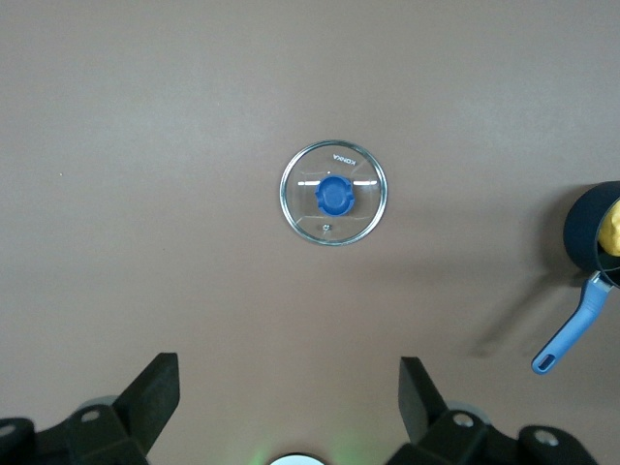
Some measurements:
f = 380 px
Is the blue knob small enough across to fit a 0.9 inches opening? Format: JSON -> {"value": false}
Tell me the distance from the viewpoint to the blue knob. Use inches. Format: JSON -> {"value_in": 22.0}
